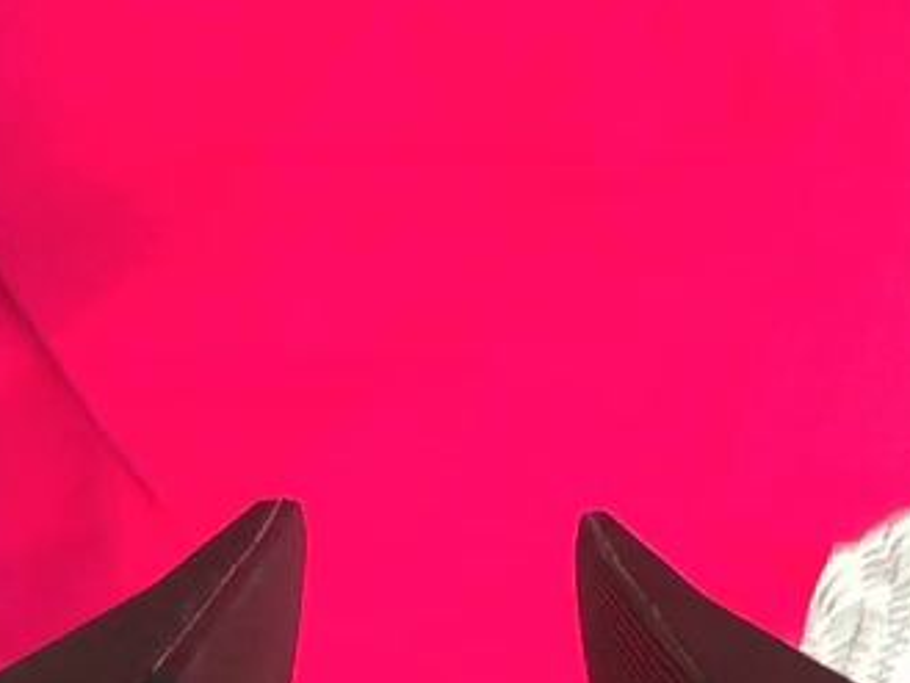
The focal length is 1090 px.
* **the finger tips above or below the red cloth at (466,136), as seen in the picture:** below
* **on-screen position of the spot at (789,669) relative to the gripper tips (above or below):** below
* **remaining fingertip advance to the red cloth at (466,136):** 94mm
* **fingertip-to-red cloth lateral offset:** right by 6mm
